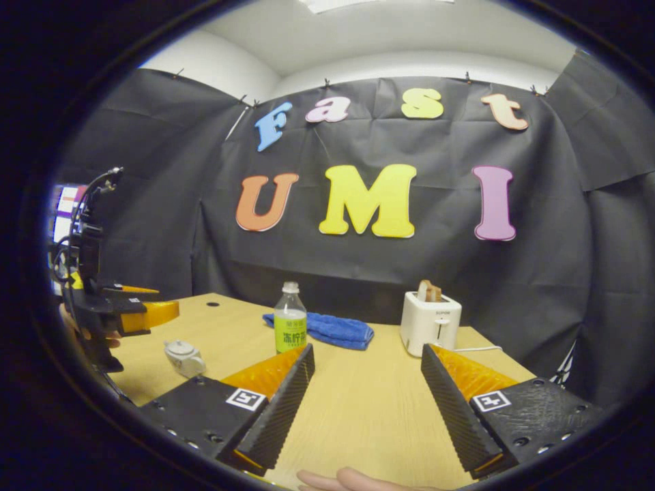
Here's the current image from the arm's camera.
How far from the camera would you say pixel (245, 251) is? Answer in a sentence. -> It's roughly 100.3 centimeters from the lens.
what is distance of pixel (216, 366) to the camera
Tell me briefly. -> Around 37.2 centimeters.
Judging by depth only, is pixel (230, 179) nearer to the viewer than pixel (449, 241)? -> no
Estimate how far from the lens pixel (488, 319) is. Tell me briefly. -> Close to 55.5 centimeters.
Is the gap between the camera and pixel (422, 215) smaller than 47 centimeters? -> no
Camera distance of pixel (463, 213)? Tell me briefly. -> 61.7 centimeters, roughly.
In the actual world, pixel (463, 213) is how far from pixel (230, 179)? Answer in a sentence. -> They're about 122.0 centimeters apart.
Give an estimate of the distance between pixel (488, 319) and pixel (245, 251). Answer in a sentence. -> That's roughly 106.3 centimeters.
